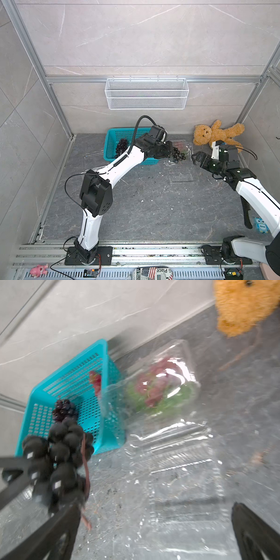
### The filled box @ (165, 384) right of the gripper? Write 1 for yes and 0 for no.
1

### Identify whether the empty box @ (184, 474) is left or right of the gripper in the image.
Right

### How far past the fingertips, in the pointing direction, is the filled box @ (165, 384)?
Approx. 226mm

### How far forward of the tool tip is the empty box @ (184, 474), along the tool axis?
Approx. 160mm

